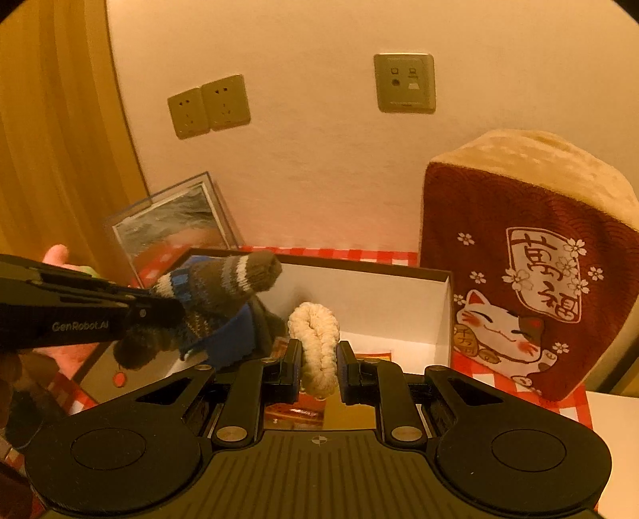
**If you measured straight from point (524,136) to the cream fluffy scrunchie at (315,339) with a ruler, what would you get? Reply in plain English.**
The distance is about 34.3 centimetres.

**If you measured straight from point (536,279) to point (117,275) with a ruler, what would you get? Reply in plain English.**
The distance is about 69.2 centimetres.

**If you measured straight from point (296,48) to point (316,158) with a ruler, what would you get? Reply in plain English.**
The distance is about 18.8 centimetres.

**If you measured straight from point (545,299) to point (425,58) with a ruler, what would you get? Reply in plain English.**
The distance is about 34.3 centimetres.

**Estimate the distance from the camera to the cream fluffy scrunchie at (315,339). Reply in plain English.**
The cream fluffy scrunchie at (315,339) sits about 14.0 centimetres away.

